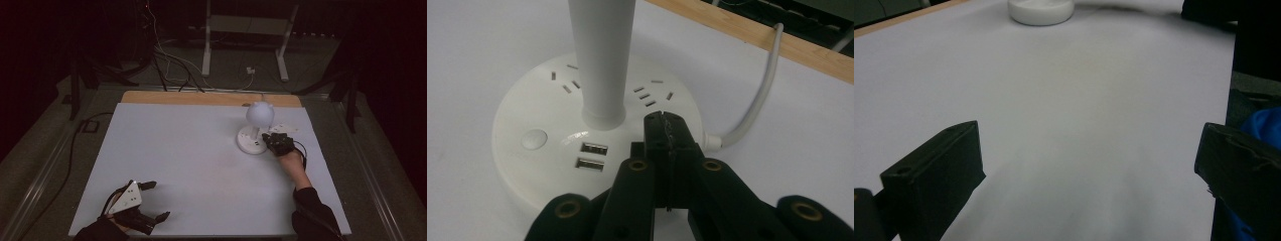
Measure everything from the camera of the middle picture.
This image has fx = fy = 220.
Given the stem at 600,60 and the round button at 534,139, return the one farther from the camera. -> The round button
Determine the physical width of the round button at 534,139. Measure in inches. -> Approx. 0.5 in
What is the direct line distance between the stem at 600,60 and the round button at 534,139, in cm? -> Approx. 5.6 cm
